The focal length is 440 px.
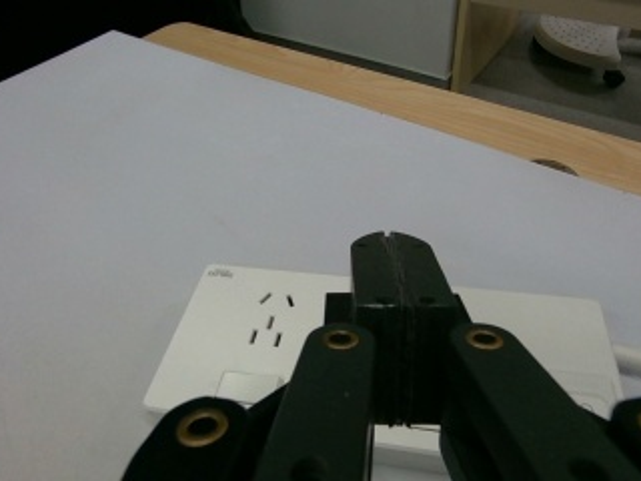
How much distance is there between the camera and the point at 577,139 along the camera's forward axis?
0.363 m

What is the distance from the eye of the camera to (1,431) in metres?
0.229

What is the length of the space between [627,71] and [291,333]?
1.814 m

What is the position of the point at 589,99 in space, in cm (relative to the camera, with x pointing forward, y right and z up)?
(139.5, 90.6, 47.5)

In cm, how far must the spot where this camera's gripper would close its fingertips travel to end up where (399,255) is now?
1.6

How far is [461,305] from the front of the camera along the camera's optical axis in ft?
0.276

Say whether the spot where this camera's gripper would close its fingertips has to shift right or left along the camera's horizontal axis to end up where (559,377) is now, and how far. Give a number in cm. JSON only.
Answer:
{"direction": "right", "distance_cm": 9.0}

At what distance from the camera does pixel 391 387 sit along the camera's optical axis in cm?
8.0

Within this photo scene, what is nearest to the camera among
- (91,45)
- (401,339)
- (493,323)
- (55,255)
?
(401,339)

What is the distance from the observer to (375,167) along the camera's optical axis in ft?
1.106

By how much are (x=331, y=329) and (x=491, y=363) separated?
0.087 ft

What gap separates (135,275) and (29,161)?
0.194 meters

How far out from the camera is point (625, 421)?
54 millimetres

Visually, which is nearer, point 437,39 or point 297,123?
point 297,123

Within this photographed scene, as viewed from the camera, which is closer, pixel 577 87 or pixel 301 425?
pixel 301 425

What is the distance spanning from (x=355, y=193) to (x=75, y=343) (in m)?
0.201

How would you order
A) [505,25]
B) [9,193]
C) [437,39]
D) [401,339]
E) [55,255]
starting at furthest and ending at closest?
1. [505,25]
2. [437,39]
3. [9,193]
4. [55,255]
5. [401,339]

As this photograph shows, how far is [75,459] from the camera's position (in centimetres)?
21.4

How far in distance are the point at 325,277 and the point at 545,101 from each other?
147.8 cm

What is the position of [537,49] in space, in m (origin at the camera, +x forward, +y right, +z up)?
(1.659, 0.862, 0.758)

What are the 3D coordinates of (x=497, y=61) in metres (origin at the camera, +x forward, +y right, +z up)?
(1.620, 0.681, 0.688)

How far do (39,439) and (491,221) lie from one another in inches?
11.18

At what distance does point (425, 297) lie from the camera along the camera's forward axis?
0.079 meters

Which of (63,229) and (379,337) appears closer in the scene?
(379,337)

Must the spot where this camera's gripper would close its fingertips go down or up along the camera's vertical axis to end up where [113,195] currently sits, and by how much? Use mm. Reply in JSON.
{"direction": "up", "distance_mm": 42}

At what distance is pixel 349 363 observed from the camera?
66 millimetres

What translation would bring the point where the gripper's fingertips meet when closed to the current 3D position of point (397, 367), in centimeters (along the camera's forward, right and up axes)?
(-3.3, -0.2, -1.7)
